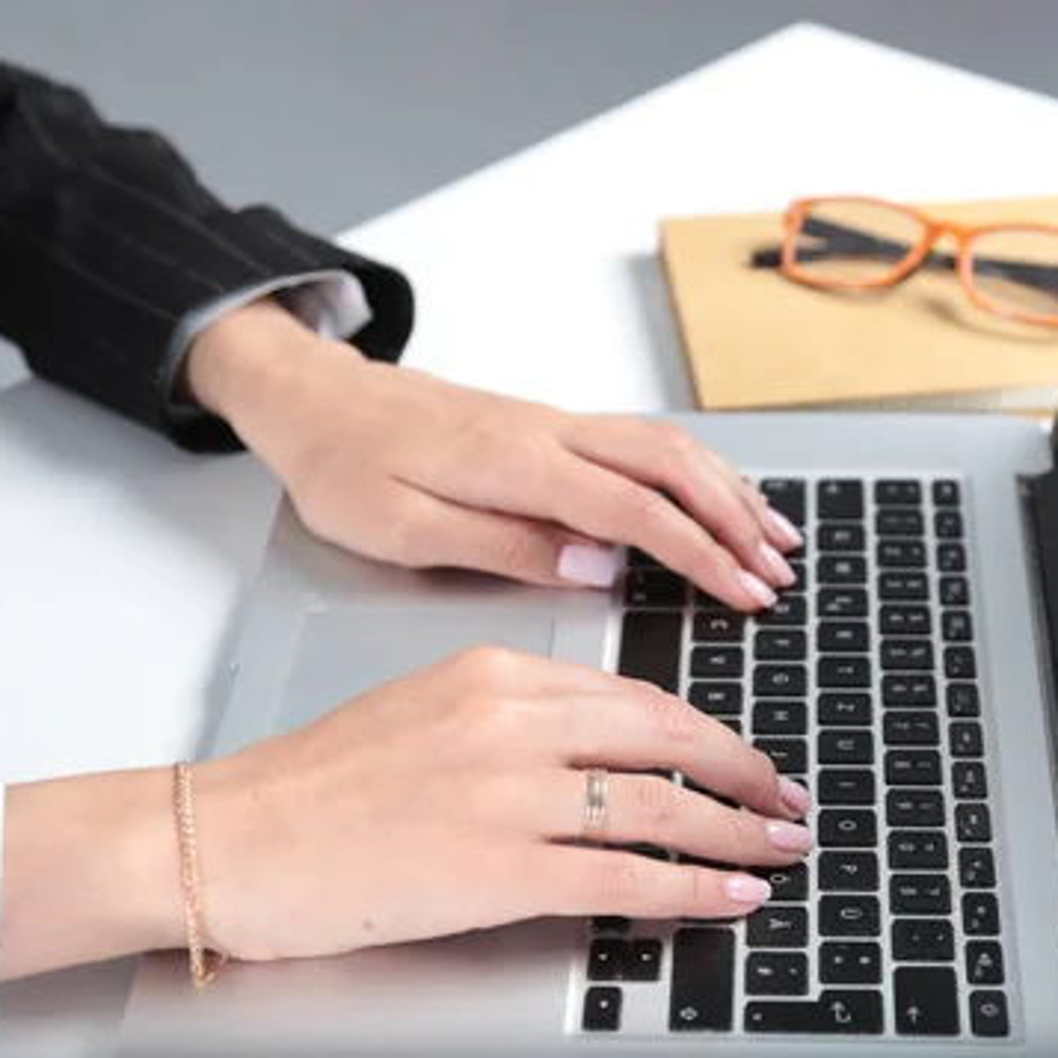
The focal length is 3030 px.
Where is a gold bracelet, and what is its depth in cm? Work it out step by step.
Pixel: (194, 881)
Opposite edges: (179, 763), (205, 985)
Size in the image = √((205 − 179)² + (985 − 763)²) = 224 px
Physical size ≈ 5.8 cm
Depth = focal length × physical size ÷ size in the image = 3030 × 5.8 ÷ 224 = 78.5 cm
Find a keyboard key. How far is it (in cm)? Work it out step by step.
Pixel: (819, 1015)
Opposite edges: (745, 1017), (881, 1012)
Size in the image = √((881 − 745)² + (1017 − 1012)²) = 136 px
Physical size ≈ 3.5 cm
Depth = focal length × physical size ÷ size in the image = 3030 × 3.5 ÷ 136 = 78.0 cm
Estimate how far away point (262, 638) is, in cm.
90.4
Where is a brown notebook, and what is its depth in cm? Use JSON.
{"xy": [881, 327], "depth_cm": 102.6}
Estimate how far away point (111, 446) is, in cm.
99.6
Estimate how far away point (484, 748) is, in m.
0.809
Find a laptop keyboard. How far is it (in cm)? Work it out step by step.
Pixel: (860, 769)
Opposite edges: (813, 1029), (860, 484)
Size in the image = √((860 − 813)² + (1029 − 484)²) = 547 px
Physical size ≈ 15.2 cm
Depth = focal length × physical size ÷ size in the image = 3030 × 15.2 ÷ 547 = 84.2 cm
